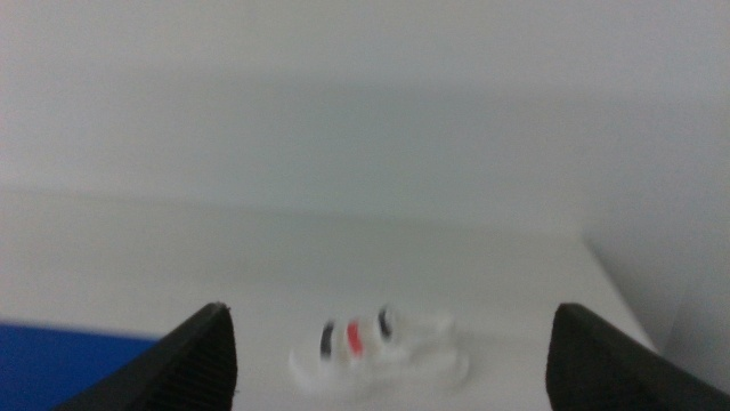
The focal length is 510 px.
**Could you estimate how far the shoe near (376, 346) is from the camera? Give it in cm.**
38.3 centimeters

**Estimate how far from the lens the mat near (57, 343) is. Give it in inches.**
16.3 inches

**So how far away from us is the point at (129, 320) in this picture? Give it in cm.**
44.9 centimeters

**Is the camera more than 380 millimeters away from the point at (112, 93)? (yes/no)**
yes

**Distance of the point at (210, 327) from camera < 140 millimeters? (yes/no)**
yes

